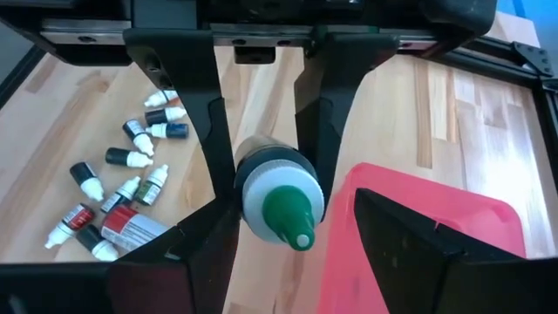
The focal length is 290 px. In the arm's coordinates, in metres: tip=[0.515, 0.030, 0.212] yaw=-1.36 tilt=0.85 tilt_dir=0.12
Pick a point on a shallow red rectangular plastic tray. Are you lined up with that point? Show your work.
Shallow red rectangular plastic tray: pixel (477, 215)
Where the gripper would land, going straight down: (305, 206)
Offset right in the image: about 0.244 m
Offset up in the image: about 0.060 m, after correcting for the viewing angle (in raw pixels, the point is below the landing spot)
Image right, in the arm's axes = (cos(yaw), sin(yaw)) = (cos(-1.36), sin(-1.36)) = (0.209, -0.978)
Image up, in the arm's axes = (-sin(yaw), cos(yaw)) = (0.978, 0.209)
Move = offset right * image right + offset up * image up = 0.244 * (0.209, -0.978) + 0.060 * (0.978, 0.209) = (0.110, -0.226) m
Target = tip + move = (0.515, 0.030) + (0.110, -0.226) = (0.625, -0.196) m
Distance to move = sqrt(0.110^2 + (-0.226)^2) = 0.251 m
Lined up (within 0.02 m)? 0.251 >= 0.02, so no
